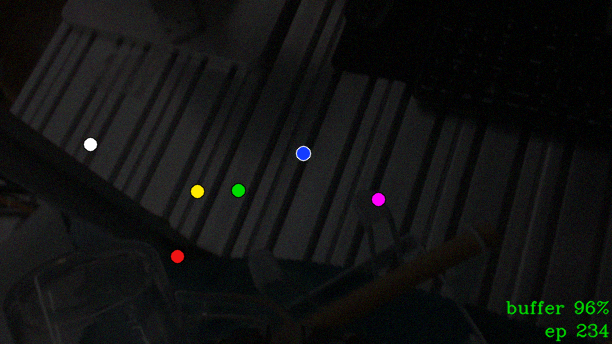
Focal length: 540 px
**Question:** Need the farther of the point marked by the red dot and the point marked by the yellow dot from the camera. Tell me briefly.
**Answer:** The point marked by the yellow dot sits farther back.

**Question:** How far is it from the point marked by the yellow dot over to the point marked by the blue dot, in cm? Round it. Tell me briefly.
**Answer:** About 12 centimetres, straight-line.

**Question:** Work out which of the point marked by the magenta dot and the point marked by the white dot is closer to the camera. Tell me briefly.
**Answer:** Closer: the point marked by the magenta dot

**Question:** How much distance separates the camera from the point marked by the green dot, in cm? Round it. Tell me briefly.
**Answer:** Roughly 56 centimetres from the viewpoint.

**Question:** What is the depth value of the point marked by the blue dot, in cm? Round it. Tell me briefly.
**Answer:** I'd estimate 56 centimetres.

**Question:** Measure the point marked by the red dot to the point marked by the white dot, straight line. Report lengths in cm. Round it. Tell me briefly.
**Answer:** About 21 centimetres, straight-line.

